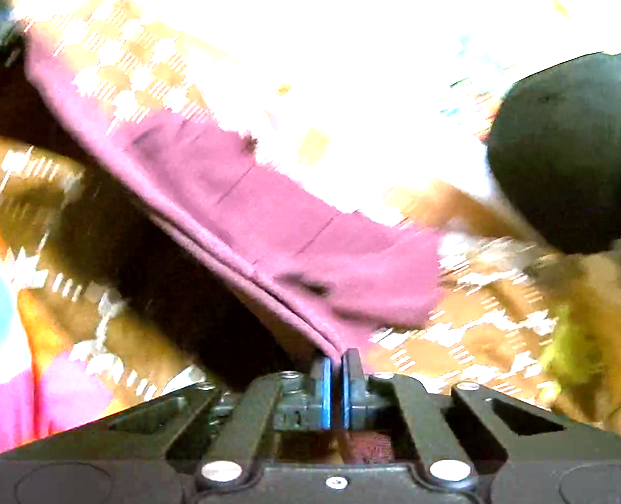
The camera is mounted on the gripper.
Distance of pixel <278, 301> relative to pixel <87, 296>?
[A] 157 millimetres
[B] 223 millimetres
A
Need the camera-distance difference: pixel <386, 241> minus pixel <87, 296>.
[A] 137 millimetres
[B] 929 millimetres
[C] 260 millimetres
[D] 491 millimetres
C
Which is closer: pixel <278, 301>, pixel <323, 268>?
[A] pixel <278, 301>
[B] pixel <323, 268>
A
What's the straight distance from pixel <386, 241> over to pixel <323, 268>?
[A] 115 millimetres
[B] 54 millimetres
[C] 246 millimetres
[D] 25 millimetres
A
